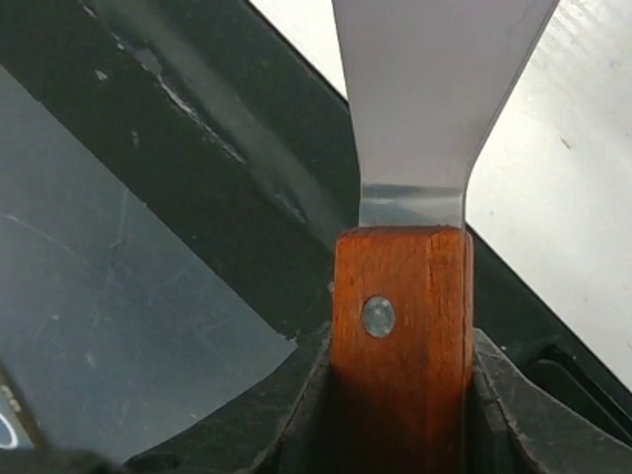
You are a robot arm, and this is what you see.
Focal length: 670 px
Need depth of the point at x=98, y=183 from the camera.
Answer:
roughly 15.0 inches
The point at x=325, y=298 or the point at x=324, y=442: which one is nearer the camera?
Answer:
the point at x=324, y=442
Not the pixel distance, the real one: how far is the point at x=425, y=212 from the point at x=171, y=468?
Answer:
roughly 2.5 inches
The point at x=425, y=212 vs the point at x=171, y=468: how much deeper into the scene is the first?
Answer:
roughly 1.8 inches
